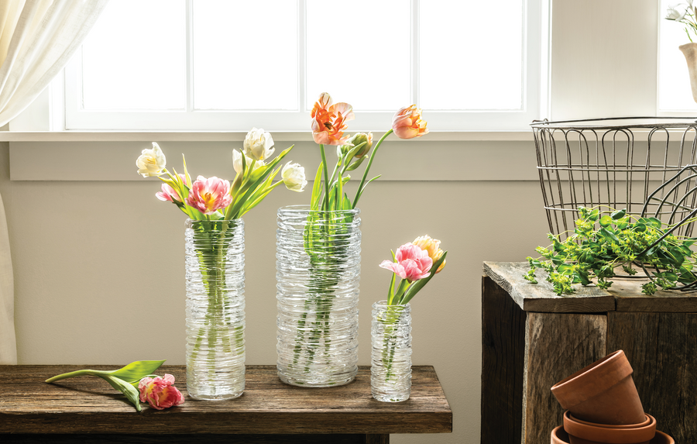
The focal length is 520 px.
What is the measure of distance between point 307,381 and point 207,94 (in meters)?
0.82

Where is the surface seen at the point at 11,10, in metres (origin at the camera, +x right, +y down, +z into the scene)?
(-0.77, -0.48, 1.18)

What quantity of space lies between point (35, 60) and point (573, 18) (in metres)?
1.27

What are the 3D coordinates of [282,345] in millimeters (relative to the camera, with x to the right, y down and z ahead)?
(-131, 243, 1025)

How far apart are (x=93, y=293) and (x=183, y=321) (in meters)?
0.24

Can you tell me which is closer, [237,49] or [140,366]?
[140,366]

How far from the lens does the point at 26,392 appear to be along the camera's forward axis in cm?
100

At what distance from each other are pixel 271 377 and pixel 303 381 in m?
0.10

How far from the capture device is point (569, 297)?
83cm

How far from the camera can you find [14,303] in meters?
1.31

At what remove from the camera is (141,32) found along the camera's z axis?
1400 millimetres

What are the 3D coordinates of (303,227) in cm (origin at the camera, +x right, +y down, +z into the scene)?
(-9, 1, 100)

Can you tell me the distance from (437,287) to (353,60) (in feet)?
2.10

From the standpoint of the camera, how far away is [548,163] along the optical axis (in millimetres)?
1266

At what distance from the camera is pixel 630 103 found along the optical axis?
1.29 metres

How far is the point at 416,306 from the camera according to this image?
1320mm

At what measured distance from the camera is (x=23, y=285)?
1.32m

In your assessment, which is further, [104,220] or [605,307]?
[104,220]

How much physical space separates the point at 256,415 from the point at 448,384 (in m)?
0.60

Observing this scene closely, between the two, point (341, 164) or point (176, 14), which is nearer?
point (341, 164)

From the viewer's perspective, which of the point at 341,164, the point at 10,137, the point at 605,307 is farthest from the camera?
the point at 10,137

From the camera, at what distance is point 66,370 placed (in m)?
1.12

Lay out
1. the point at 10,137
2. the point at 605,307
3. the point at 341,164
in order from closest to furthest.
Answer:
the point at 605,307
the point at 341,164
the point at 10,137
